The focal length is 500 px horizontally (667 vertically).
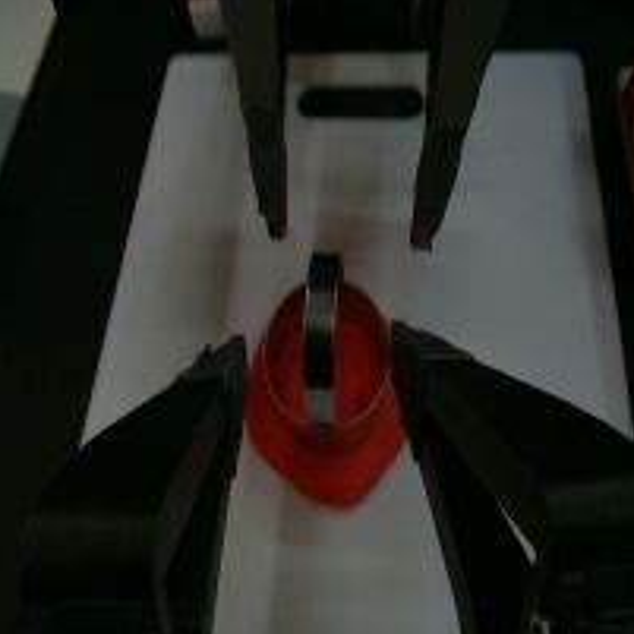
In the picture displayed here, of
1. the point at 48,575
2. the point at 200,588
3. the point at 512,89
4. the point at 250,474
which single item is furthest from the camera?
the point at 512,89

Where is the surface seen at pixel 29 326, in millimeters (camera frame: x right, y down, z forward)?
(-165, 4, 273)

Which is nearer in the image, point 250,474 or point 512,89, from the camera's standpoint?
point 250,474

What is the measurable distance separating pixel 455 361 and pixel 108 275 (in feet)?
0.74

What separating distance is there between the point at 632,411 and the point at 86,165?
1.056 ft

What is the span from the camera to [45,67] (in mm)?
337

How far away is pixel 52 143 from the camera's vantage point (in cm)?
31.4

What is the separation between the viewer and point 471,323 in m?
0.26

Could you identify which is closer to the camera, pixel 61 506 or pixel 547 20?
pixel 61 506

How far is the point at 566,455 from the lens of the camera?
0.08 m

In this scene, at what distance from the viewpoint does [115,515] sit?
7.1cm

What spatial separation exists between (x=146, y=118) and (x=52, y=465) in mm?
171

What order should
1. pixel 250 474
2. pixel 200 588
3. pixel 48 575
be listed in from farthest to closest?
pixel 250 474 > pixel 200 588 > pixel 48 575

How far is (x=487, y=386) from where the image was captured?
10.2cm

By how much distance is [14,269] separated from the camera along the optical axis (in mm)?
286

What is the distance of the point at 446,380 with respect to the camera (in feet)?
0.35

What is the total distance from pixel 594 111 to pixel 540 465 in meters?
0.28

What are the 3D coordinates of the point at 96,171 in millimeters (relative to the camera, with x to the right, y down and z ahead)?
(-141, -69, 305)

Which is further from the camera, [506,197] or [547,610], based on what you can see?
[506,197]

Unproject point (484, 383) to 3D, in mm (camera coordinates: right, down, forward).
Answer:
(34, 10, 104)

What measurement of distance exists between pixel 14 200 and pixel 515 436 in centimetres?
32.2

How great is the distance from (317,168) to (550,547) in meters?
0.24

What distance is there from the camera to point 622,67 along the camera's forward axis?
304mm
